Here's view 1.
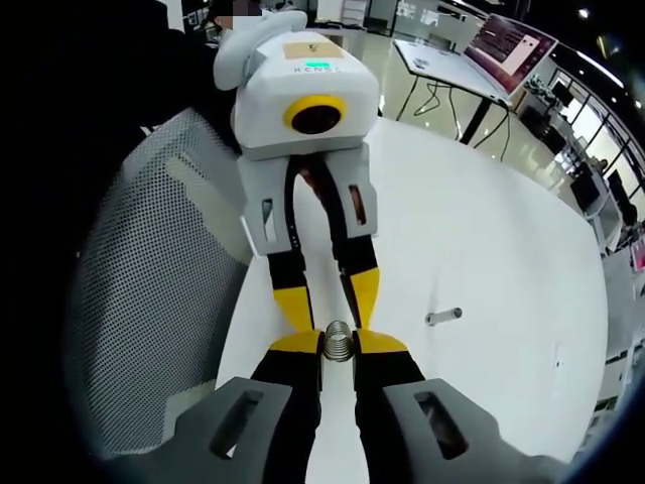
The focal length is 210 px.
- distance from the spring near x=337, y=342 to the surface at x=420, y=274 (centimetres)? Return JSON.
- {"value_cm": 18.6}
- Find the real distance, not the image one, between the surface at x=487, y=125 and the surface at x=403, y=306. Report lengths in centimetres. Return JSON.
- {"value_cm": 302.9}
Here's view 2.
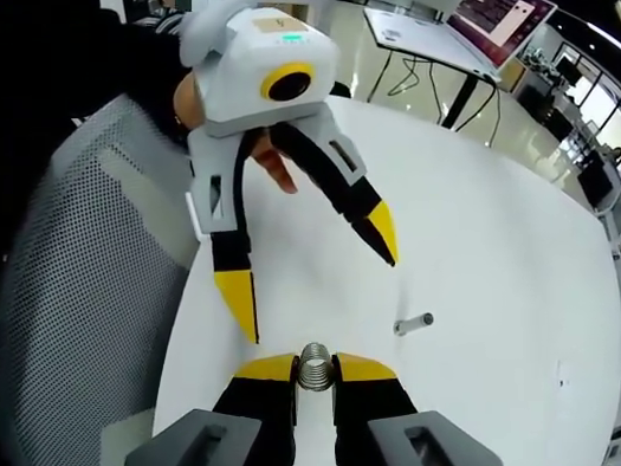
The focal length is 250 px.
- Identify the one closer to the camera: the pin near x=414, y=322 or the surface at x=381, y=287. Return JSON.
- {"value": "pin near x=414, y=322"}
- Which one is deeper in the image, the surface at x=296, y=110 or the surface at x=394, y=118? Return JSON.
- {"value": "surface at x=394, y=118"}
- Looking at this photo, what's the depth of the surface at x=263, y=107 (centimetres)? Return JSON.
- {"value_cm": 11.4}
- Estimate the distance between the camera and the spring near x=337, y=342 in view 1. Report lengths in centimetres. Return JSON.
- {"value_cm": 10.1}
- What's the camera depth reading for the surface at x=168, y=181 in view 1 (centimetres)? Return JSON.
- {"value_cm": 15.6}
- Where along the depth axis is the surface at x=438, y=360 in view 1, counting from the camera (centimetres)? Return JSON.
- {"value_cm": 20.2}
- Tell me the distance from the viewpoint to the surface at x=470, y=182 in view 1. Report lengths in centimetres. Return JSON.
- {"value_cm": 34.2}
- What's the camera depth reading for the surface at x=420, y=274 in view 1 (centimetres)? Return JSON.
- {"value_cm": 25.2}
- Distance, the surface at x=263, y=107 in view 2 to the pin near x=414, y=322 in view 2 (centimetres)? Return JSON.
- {"value_cm": 20.4}
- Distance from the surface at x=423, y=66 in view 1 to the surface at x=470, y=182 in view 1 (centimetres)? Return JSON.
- {"value_cm": 26.0}
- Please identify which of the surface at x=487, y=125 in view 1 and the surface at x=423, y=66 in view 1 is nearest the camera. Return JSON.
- {"value": "surface at x=423, y=66 in view 1"}
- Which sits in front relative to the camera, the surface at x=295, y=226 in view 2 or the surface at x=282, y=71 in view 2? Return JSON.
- {"value": "surface at x=282, y=71 in view 2"}
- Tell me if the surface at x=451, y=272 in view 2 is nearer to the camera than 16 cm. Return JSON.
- {"value": false}
